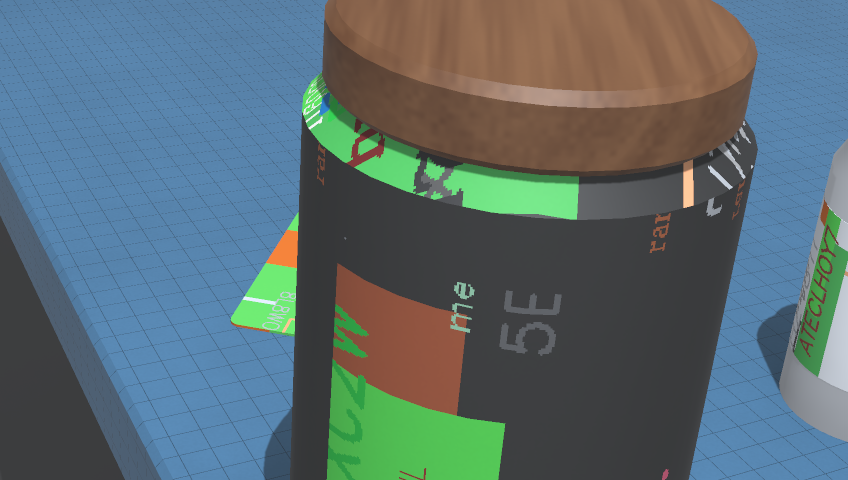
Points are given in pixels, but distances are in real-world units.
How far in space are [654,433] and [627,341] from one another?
0.025m

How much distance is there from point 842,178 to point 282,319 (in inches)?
6.34

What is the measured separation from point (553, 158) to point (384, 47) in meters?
0.034

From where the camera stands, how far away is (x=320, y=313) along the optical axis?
248mm

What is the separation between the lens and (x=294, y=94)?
21.47 inches

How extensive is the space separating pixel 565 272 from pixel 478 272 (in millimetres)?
14

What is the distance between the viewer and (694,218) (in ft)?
0.739

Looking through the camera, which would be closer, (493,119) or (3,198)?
(493,119)

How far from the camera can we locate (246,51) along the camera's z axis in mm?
584

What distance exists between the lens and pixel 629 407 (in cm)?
23.9

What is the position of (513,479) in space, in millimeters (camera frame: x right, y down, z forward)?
(16, 43, 240)

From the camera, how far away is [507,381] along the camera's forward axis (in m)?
0.231

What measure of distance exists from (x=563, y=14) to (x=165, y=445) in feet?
0.525

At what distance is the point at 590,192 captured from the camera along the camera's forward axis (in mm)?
218

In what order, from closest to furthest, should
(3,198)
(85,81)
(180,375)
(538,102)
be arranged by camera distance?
1. (538,102)
2. (180,375)
3. (3,198)
4. (85,81)

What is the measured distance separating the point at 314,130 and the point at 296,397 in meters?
0.061

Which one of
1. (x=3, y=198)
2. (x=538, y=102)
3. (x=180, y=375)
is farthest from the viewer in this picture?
(x=3, y=198)

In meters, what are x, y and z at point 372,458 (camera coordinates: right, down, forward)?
(-0.010, 0.040, 0.249)

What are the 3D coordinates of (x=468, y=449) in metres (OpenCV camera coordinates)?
(0.008, 0.037, 0.238)

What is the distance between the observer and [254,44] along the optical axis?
1.943ft

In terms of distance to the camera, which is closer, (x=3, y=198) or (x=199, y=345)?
(x=199, y=345)

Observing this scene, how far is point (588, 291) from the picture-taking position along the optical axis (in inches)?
8.78
